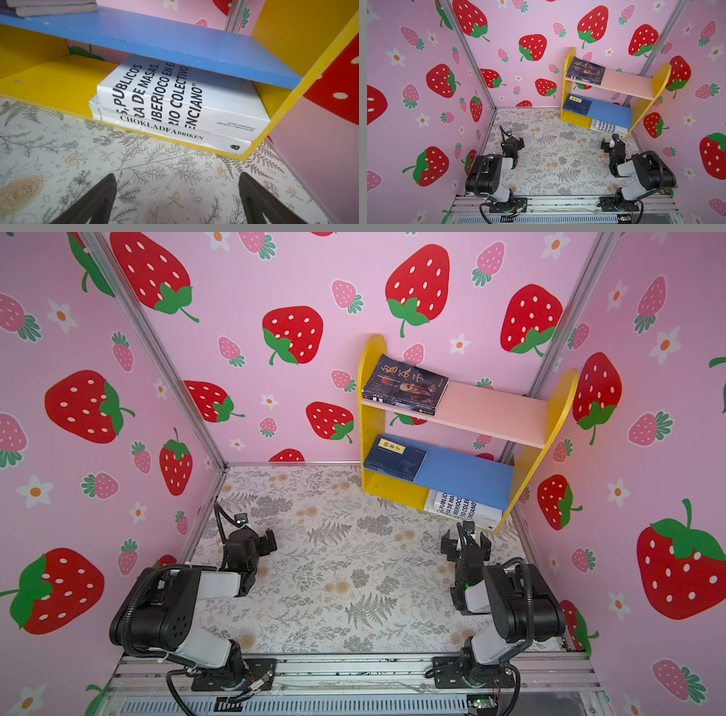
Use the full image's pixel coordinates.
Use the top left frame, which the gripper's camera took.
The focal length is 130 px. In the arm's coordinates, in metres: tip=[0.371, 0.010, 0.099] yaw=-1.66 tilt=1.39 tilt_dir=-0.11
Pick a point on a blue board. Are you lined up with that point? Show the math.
Blue board: pixel (155, 38)
Going straight down, the gripper lands at: (166, 218)
Offset right in the picture ≈ -0.034 m
Offset up in the picture ≈ 0.127 m
Picture right, in the arm's axes = (cos(yaw), sin(yaw)) = (cos(-1.66), sin(-1.66)) = (-0.089, -0.996)
Picture up, in the arm's axes = (-sin(yaw), cos(yaw)) = (0.996, -0.089)
Move = offset right × picture right + offset up × picture up = -0.034 × (-0.089, -0.996) + 0.127 × (0.996, -0.089) = (0.130, 0.023) m
Goal = tip + move = (0.371, 0.010) + (0.130, 0.023) = (0.501, 0.033) m
Length of the move = √(0.130² + 0.023²) = 0.132 m
Lined up (within 0.02 m)? 0.132 ≥ 0.02, so no
